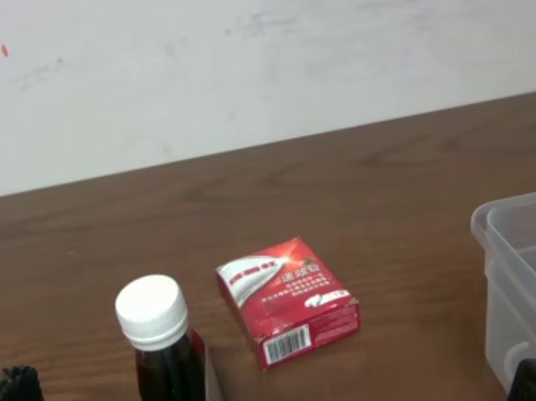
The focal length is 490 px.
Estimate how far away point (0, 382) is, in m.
0.083
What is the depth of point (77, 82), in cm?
55.5
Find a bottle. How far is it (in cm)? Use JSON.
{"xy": [180, 395], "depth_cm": 23.1}
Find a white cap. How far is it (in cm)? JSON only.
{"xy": [150, 304], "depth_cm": 22.0}
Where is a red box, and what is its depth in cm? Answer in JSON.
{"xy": [285, 295], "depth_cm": 32.2}
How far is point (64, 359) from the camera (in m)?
0.350
